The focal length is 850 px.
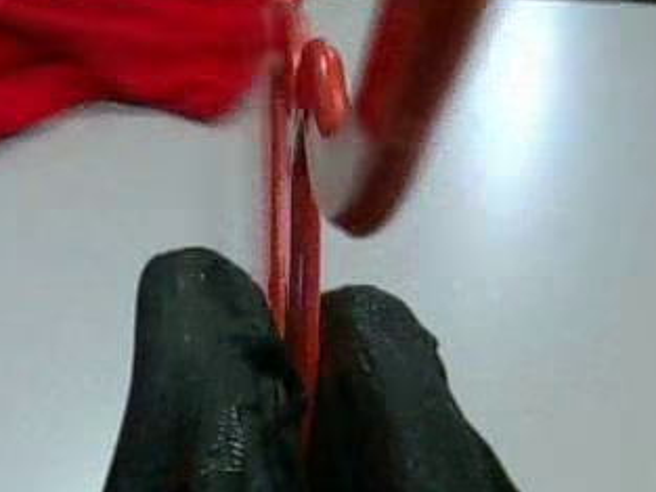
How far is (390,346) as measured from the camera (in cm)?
7.9

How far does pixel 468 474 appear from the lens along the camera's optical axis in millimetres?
67

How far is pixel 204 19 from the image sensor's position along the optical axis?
50.0 cm

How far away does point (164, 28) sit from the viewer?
0.49m

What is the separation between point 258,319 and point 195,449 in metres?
0.02

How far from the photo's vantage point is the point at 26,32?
464mm

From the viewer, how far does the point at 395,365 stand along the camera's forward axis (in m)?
0.08

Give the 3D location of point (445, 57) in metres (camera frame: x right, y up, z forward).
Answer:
(0.009, 0.014, 0.067)

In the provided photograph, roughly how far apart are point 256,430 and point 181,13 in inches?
18.28

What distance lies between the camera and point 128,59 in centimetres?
48.3

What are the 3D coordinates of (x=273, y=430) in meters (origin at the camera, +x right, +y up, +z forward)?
(-0.004, -0.015, 0.068)

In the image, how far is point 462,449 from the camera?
70 mm

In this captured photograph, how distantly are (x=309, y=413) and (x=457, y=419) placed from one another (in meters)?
0.01

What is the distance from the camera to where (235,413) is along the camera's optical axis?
0.217 feet

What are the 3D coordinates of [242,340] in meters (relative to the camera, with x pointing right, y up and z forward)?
(-0.008, -0.008, 0.074)
